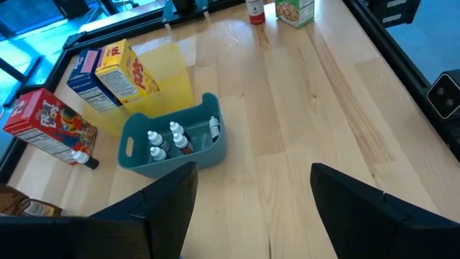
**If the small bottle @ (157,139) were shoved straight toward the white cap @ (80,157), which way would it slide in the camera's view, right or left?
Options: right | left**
left

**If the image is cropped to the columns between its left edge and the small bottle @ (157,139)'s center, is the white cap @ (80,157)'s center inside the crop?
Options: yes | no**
yes

